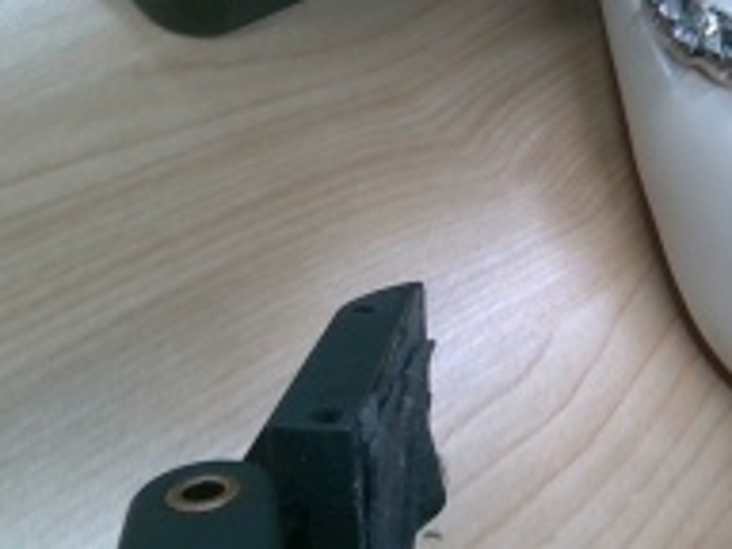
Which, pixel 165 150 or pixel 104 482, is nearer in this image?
pixel 104 482

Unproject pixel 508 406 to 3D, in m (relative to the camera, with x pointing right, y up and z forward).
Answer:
(0.028, -0.026, 0.158)

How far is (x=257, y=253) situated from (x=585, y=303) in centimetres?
6.8

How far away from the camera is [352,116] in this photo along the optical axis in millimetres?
187

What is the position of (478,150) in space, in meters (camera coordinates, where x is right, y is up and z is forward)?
(0.026, 0.028, 0.188)

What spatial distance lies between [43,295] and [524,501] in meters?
0.092

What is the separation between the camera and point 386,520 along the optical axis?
0.265 feet

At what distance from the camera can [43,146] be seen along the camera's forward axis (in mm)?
172

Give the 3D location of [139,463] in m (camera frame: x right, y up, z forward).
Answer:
(-0.037, -0.032, 0.144)

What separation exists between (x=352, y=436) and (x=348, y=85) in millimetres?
130

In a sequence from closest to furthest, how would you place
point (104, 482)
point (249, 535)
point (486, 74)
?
point (249, 535) < point (104, 482) < point (486, 74)

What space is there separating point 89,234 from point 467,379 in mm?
74

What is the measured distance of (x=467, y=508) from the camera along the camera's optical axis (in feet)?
0.483

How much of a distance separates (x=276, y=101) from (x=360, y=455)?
0.407 ft

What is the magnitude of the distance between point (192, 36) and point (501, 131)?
0.069 m

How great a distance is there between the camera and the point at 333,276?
6.56 inches

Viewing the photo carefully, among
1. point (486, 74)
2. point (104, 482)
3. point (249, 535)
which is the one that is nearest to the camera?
point (249, 535)

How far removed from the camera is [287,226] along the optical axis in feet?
0.560

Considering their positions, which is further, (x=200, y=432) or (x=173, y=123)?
(x=173, y=123)

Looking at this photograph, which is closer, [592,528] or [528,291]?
[592,528]

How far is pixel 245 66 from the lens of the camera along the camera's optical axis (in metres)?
0.189

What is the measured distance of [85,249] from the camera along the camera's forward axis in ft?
0.533

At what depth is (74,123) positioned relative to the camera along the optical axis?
175 millimetres
